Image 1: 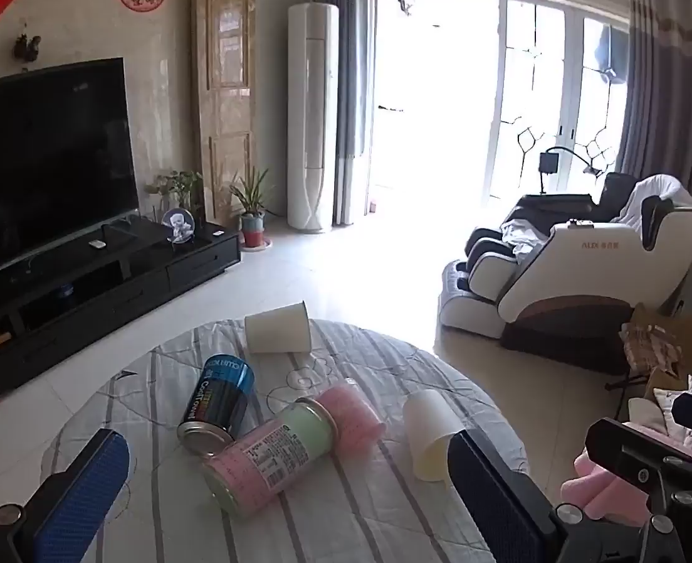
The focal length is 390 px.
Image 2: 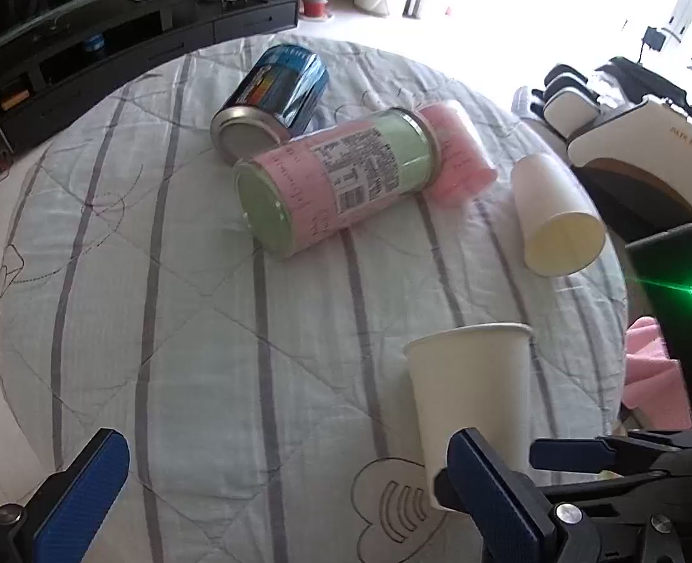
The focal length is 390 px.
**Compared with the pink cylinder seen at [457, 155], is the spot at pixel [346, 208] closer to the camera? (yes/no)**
Yes

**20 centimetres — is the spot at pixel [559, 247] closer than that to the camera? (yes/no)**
No

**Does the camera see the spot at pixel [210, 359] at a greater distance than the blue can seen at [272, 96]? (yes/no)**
No

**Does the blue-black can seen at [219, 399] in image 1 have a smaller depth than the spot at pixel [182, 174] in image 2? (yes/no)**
No

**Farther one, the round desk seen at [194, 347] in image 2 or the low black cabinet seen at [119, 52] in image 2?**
The low black cabinet

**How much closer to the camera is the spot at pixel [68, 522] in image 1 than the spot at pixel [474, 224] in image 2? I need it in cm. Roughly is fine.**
25 centimetres

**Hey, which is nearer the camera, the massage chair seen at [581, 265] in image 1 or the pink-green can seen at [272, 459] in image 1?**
The pink-green can

